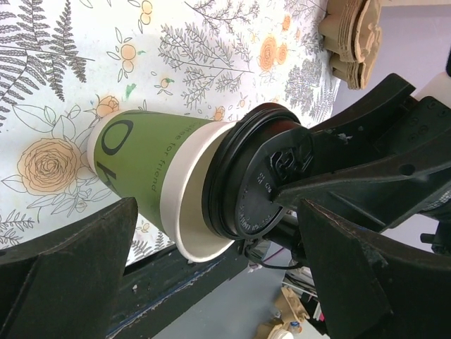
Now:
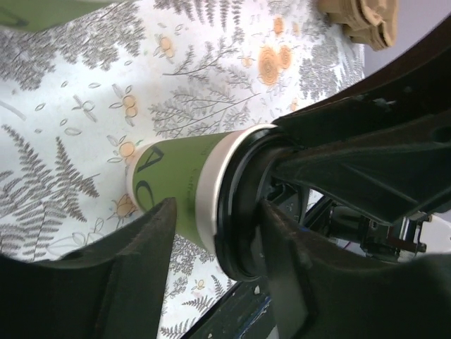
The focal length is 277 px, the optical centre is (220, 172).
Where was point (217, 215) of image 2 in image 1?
moved
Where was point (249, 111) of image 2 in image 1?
[240, 83]
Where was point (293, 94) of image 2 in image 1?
[278, 90]
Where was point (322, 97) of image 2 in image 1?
[297, 109]
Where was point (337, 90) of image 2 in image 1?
[310, 109]
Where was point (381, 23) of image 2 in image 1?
[362, 64]
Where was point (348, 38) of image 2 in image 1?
[331, 69]
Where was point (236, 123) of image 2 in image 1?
[227, 88]
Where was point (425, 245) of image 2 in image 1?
hidden
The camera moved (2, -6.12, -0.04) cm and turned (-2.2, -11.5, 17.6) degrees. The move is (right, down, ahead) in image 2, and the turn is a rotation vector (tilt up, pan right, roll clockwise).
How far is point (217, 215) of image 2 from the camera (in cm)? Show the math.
Match in image 1: it moved, so can't triangulate
Depth ≈ 13.2 cm
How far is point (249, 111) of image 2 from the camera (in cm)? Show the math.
Match in image 1: (240, 83)
Lens distortion: small
Corrected for the turn = (240, 83) rotated by (2.2, 11.5, -17.6) degrees = (266, 58)
Parallax in y = 58 − 111 = -53 px
Pixels from centre = 58 − 172 = -114 px
Depth = (focal length × move down − pixels from centre × move ahead) / parallax = (277 × (-6.12) − (-114) × (-0.04)) / (-53) = (-1695.24 − 4.56) / (-53) = -1699.8 / (-53) = 32.1 cm
